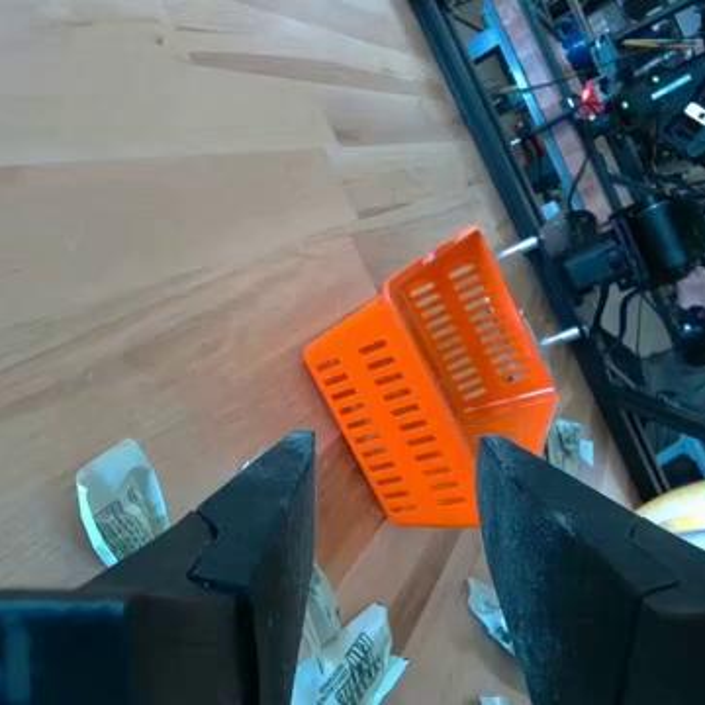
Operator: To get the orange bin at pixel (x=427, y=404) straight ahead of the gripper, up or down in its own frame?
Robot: down
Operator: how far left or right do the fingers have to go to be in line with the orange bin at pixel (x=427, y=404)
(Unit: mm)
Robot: 20 millimeters right
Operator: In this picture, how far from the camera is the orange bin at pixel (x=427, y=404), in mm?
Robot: 243 millimeters
